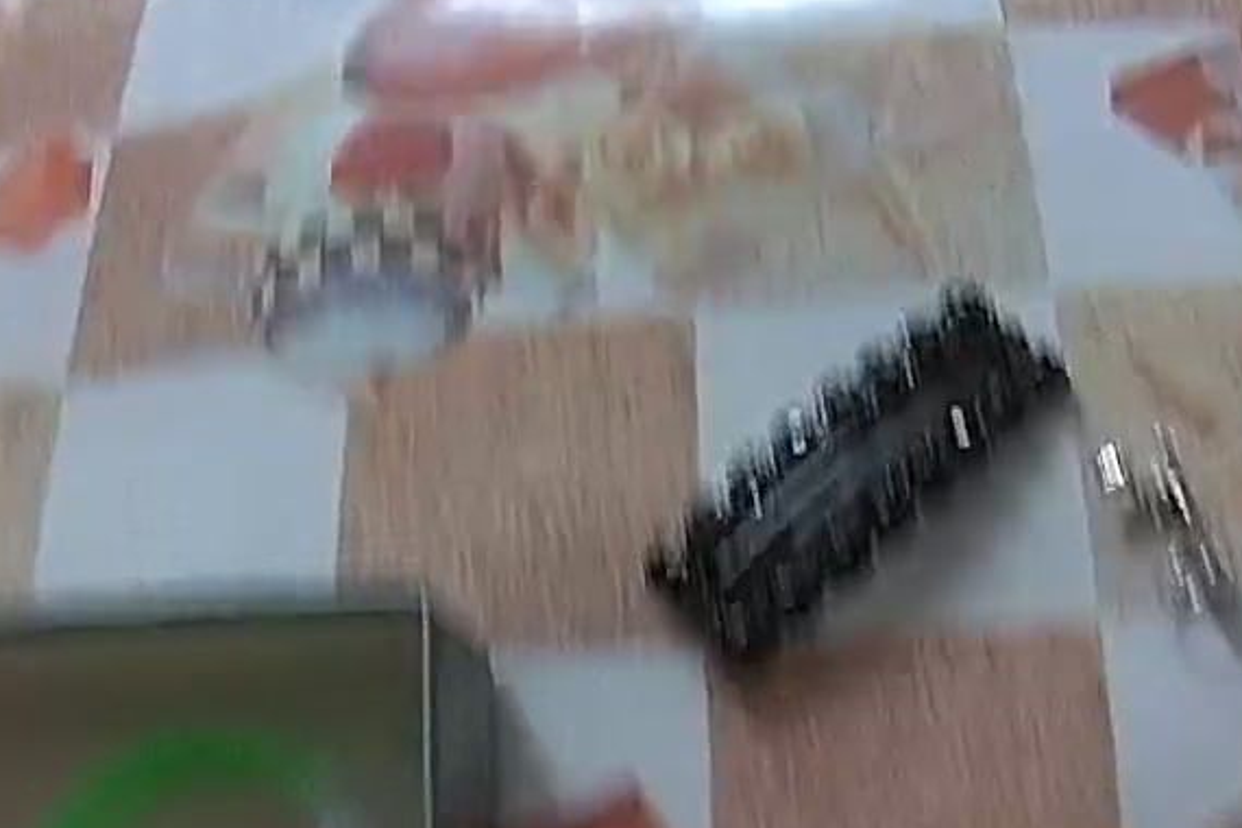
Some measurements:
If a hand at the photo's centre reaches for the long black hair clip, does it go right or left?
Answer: Right
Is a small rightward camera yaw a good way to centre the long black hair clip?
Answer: Yes
